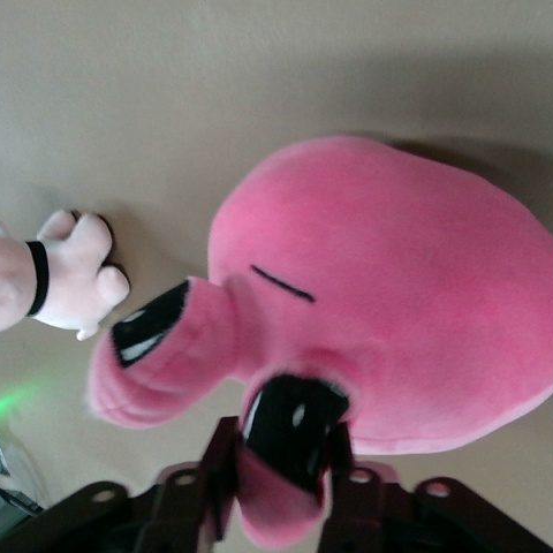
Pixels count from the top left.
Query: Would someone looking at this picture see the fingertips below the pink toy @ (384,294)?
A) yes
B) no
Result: A) yes
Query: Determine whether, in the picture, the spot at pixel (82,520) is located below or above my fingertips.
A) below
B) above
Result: A) below
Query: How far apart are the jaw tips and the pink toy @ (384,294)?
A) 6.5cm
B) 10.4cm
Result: A) 6.5cm
